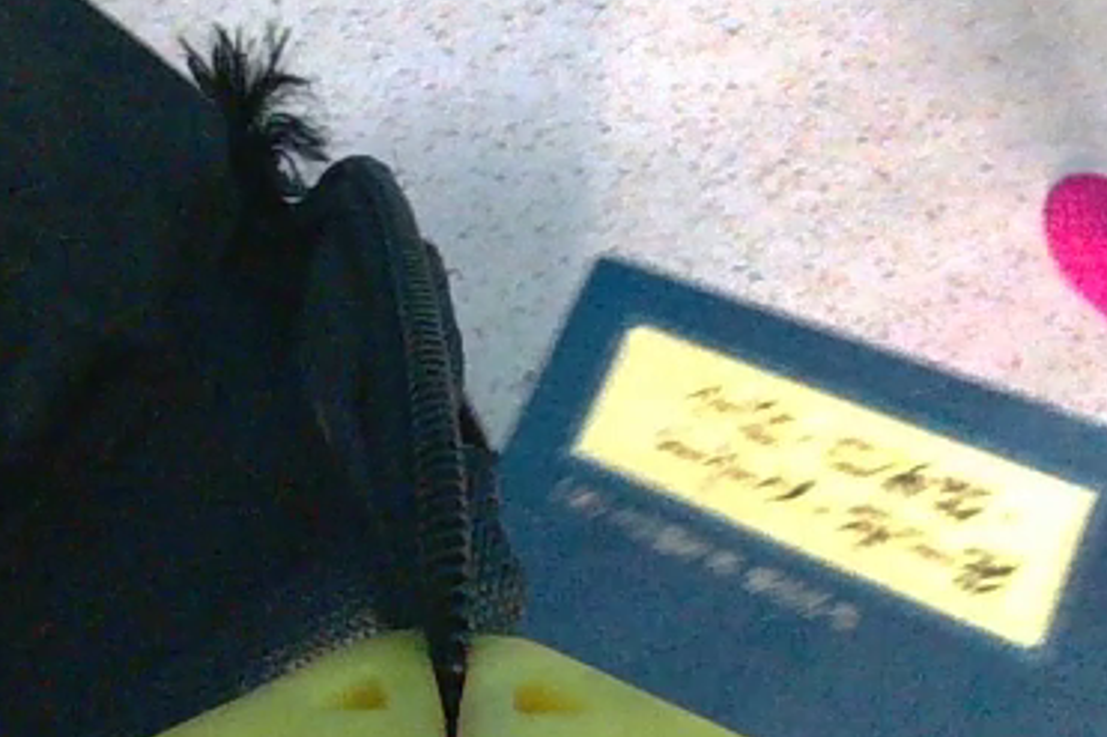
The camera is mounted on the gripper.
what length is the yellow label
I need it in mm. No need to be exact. 92
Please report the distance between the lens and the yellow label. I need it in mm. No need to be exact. 223
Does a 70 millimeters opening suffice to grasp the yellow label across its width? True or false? true
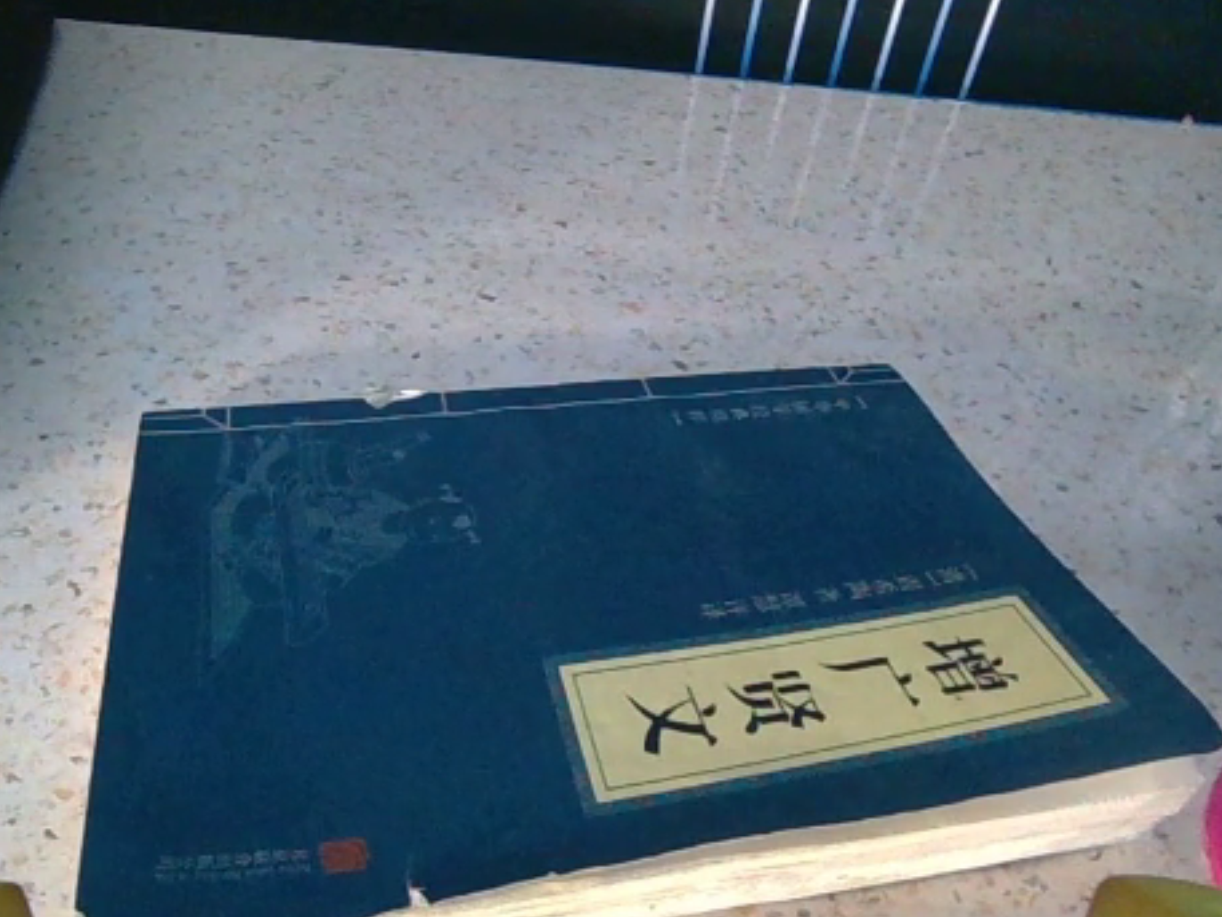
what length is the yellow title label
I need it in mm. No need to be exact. 94
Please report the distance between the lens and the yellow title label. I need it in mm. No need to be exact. 189
